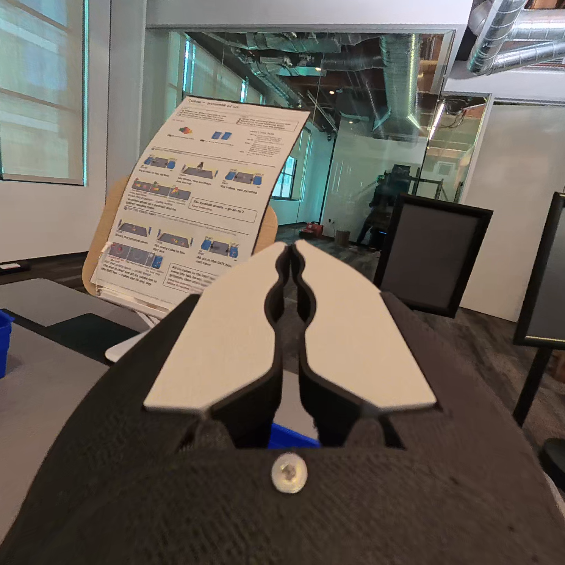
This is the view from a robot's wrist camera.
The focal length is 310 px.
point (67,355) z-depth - 59.2 centimetres
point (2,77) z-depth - 239.7 centimetres
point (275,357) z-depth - 7.7 centimetres
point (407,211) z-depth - 78.6 centimetres
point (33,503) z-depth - 5.5 centimetres
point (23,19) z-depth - 239.3 centimetres
